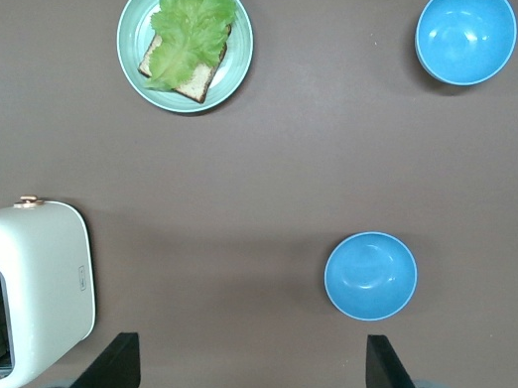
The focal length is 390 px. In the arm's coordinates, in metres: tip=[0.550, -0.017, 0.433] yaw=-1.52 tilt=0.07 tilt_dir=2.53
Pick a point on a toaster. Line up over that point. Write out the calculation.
Toaster: at (25, 270)
Where the gripper would land: (284, 197)
Error right in the picture ≈ -0.316 m
Error up in the picture ≈ -0.062 m
Picture right, in the arm's axes = (cos(yaw), sin(yaw)) = (cos(-1.52), sin(-1.52)) = (0.051, -0.999)
Picture up, in the arm's axes = (-sin(yaw), cos(yaw)) = (0.999, 0.051)
Move = error right × picture right + error up × picture up = -0.316 × (0.051, -0.999) + (-0.062) × (0.999, 0.051) = (-0.078, 0.313) m
New position = tip + move = (0.550, -0.017) + (-0.078, 0.313) = (0.472, 0.296) m
Length of the move = √((-0.078)² + 0.313²) = 0.323 m
Lined up before the move (within 0.02 m)? 0.323 ≥ 0.02, so no
